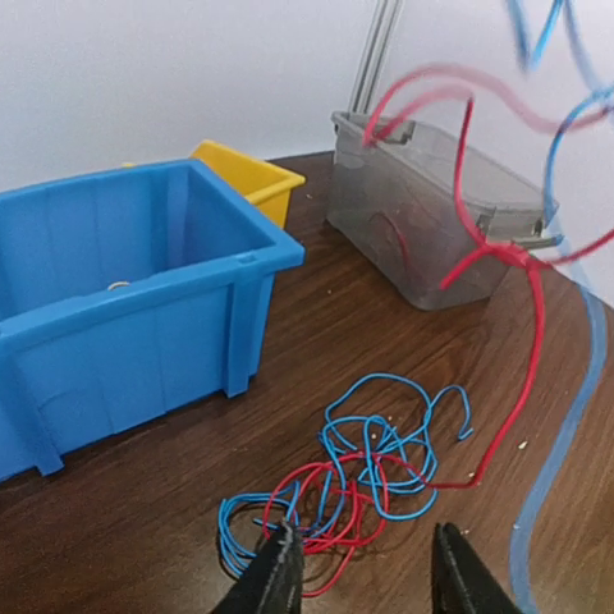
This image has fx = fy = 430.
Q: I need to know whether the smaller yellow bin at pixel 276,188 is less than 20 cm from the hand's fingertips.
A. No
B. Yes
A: A
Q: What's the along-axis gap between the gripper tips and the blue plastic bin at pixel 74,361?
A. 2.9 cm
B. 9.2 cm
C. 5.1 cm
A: B
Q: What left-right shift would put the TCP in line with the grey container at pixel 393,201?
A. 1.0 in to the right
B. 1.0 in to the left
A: A
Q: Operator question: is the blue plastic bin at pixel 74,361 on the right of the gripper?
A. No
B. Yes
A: A
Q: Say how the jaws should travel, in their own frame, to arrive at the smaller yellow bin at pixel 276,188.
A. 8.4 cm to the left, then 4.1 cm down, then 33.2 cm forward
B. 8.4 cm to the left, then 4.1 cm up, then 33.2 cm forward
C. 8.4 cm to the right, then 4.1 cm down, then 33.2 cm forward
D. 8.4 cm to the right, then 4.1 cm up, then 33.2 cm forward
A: B
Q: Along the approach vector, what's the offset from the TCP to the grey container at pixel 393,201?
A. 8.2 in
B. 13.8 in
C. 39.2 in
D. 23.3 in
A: B
